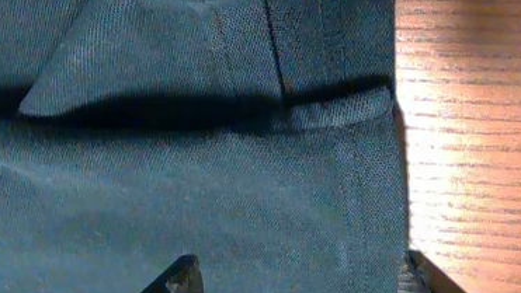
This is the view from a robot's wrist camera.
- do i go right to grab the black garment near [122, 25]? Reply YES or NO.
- NO
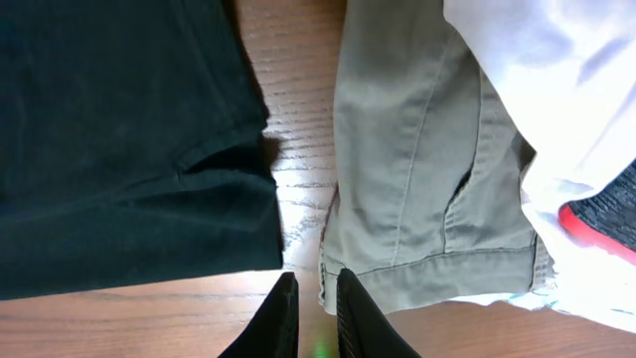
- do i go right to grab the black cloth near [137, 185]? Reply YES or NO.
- NO
